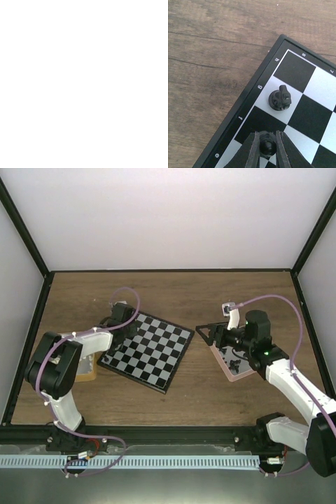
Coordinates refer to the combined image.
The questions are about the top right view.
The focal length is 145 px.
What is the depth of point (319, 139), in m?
0.12
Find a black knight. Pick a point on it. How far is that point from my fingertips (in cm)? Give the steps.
Where the fingertips would meet: pixel (267, 141), depth ≈ 9.5 cm
Black knight: pixel (281, 98), depth ≈ 10.0 cm
Forward = object depth − fingertip depth = 10.0 − 9.5 = 0.5 cm
Right of the fingertips ≈ 0.9 cm
Down from the fingertips ≈ -2.8 cm
Straight-line distance = √(forward² + right² + down²) = √(0.5² + 0.9² + (-2.8)²) = 3.0 cm
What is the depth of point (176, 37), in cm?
14.8
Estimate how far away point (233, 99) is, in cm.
13.8
